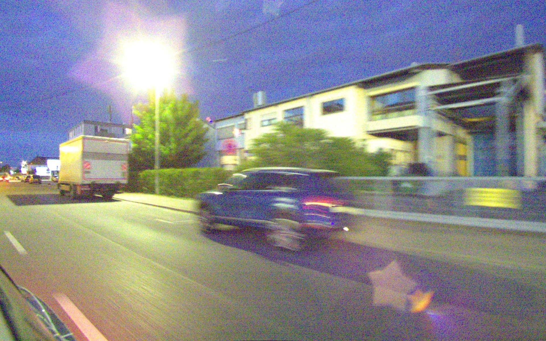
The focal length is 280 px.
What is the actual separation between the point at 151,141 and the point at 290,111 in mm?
13532

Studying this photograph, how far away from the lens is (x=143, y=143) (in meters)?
23.1

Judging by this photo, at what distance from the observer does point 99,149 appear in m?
17.3

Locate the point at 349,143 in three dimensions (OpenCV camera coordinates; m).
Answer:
(3.35, -1.07, 11.82)

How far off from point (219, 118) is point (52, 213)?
2851 centimetres

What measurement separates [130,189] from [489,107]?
34335 mm

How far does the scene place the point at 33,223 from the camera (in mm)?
8430

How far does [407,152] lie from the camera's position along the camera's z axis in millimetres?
23654

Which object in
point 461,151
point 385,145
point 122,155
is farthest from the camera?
point 461,151

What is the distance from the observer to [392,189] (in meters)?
8.96

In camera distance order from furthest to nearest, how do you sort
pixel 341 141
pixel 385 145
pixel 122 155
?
pixel 385 145, pixel 122 155, pixel 341 141

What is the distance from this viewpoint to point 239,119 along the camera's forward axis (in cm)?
3561

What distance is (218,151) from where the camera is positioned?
129 ft

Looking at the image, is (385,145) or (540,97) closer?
(385,145)

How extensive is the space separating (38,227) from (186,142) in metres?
15.5

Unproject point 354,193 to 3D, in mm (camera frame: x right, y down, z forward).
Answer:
(1866, 498, 6168)

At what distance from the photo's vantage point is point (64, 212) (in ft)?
36.6

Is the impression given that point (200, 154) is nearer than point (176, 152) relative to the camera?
No

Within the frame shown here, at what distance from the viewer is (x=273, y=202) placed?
6039mm

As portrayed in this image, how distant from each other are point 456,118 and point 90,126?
67902 millimetres

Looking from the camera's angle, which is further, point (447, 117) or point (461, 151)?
point (461, 151)

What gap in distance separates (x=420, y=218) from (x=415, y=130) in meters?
19.4

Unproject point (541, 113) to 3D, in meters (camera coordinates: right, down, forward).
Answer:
(23.19, -4.64, 24.13)
